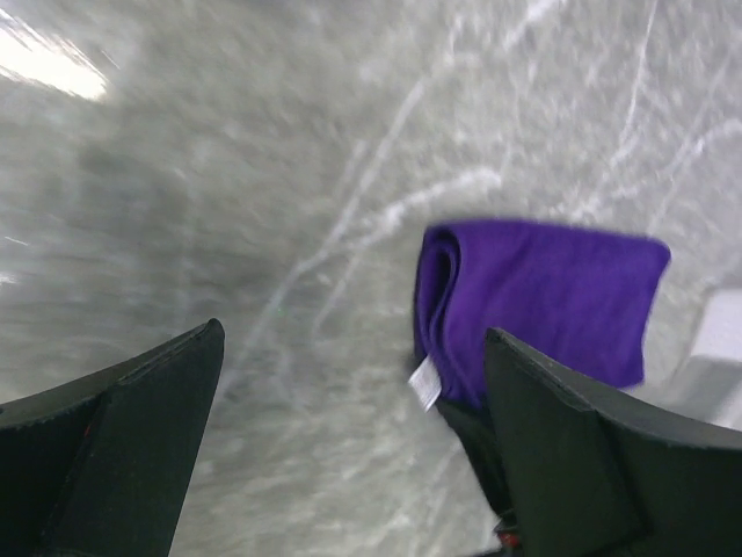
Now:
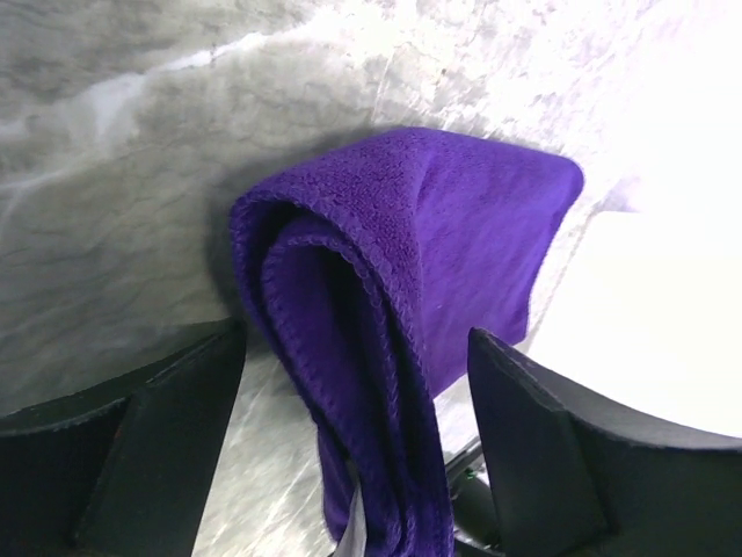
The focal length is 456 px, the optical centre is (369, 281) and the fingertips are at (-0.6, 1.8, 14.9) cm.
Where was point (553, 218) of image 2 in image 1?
[649, 282]
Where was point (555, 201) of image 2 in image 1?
[644, 266]
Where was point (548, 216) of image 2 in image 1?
[643, 280]
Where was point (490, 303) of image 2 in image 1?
[599, 343]
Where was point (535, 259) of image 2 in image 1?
[638, 314]
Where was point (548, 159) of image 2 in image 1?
[628, 238]
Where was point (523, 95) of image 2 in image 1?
[595, 201]
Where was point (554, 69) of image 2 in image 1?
[618, 182]
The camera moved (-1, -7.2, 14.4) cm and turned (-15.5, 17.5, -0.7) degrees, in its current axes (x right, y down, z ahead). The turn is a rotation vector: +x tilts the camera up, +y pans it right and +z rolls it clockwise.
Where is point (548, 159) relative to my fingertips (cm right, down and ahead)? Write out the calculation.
In image 1: (628, 238)
Lens distortion: small
Without the rotation = (628, 238) rotated by (15.5, -17.5, 0.7) degrees = (477, 121)
Disparity in x = 477 − 548 = -71 px
Pixels from centre = 477 − 369 = 108 px
Depth = (focal length × move right − pixels from centre × move ahead) / disparity = (456 × (-1) − 108 × 14.4) / (-71) = (-456 − 1555.2) / (-71) = -2011.2 / (-71) = 28.3 cm
Right of the camera = (x − centre x) × depth / focal length = (548 − 369) × 28.3 / 456 = 11.1 cm
Down from the camera = (y − centre y) × depth / focal length = (159 − 281) × 28.3 / 456 = -7.6 cm
From the fingertips = (right, down, depth) − fingertips = (11.1, -7.6, 28.3) − (-0.6, 1.8, 14.9) = (11.7, -9.4, 13.4) cm
If I closed now, would that point be between the fingertips? no
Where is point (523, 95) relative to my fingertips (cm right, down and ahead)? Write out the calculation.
In image 1: (595, 201)
Lens distortion: small
Without the rotation = (595, 201) rotated by (15.5, -17.5, 0.7) degrees = (452, 81)
Disparity in x = 452 − 523 = -71 px
Pixels from centre = 452 − 369 = 83 px
Depth = (focal length × move right − pixels from centre × move ahead) / disparity = (456 × (-1) − 83 × 14.4) / (-71) = (-456 − 1195.2) / (-71) = -1651.2 / (-71) = 23.3 cm
Right of the camera = (x − centre x) × depth / focal length = (523 − 369) × 23.3 / 456 = 7.9 cm
Down from the camera = (y − centre y) × depth / focal length = (95 − 281) × 23.3 / 456 = -9.5 cm
From the fingertips = (right, down, depth) − fingertips = (7.9, -9.5, 23.3) − (-0.6, 1.8, 14.9) = (8.5, -11.3, 8.4) cm
If I closed now, would that point be between the fingertips? no
